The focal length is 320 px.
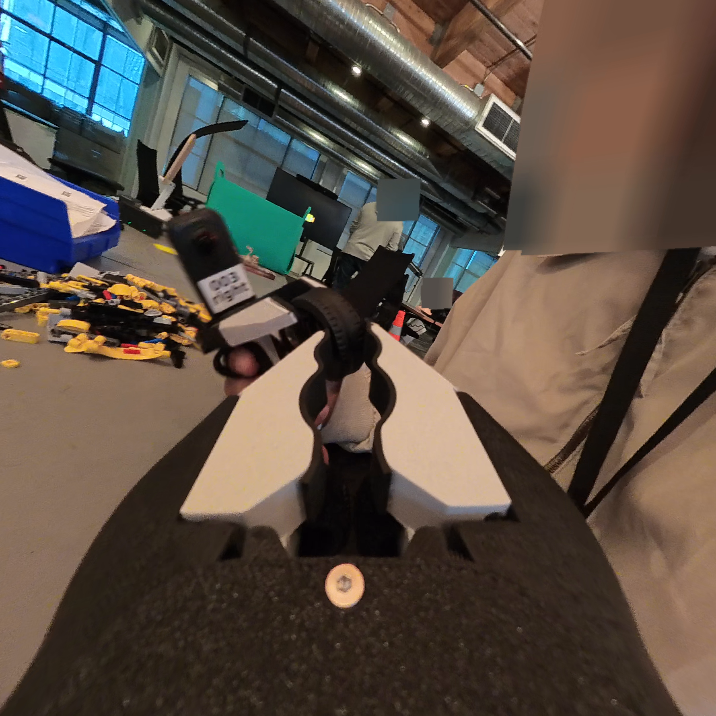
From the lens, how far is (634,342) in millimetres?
215

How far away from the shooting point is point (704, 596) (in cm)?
15.1

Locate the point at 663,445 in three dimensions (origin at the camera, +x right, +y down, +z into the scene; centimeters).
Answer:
(17.7, 5.1, 19.2)

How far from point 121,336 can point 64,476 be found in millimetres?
201

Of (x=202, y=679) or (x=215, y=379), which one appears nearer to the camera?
(x=202, y=679)

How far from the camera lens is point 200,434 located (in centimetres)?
8.0

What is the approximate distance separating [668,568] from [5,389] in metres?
0.432

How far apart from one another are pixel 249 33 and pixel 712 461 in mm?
5678

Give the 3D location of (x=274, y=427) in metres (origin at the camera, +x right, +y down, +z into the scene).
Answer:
(-0.022, 0.018, 0.082)

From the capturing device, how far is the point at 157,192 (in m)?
2.567

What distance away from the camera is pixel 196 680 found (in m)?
0.040

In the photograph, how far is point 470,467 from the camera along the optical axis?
7.3 centimetres

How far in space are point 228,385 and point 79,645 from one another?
8.04 inches

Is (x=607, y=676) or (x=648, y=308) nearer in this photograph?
(x=607, y=676)

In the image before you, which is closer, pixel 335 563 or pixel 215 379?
pixel 335 563

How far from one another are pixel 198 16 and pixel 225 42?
38.5cm

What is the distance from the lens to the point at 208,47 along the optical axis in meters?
4.357

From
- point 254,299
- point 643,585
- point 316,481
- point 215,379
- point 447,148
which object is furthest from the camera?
point 447,148

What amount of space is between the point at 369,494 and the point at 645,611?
0.569 feet

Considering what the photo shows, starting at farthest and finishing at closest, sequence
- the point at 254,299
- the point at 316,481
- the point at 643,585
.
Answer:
the point at 254,299 > the point at 643,585 > the point at 316,481

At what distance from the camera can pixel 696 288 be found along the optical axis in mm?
202

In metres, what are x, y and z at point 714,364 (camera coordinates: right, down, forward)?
(0.202, 0.004, 0.189)

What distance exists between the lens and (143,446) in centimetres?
24.2
